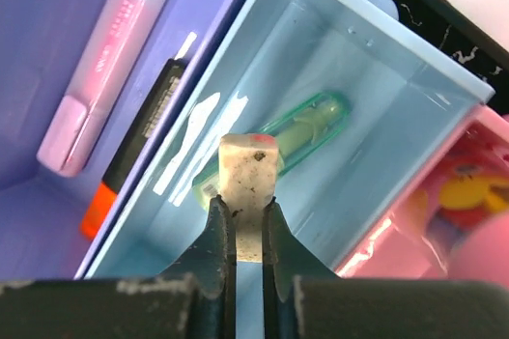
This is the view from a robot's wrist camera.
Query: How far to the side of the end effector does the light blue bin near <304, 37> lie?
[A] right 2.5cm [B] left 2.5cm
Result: A
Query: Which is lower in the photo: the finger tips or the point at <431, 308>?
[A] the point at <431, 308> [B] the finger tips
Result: A
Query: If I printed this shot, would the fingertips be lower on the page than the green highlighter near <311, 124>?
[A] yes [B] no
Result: A
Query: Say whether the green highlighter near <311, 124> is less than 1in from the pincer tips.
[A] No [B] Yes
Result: A
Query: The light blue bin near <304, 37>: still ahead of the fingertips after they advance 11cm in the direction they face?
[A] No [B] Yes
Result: A
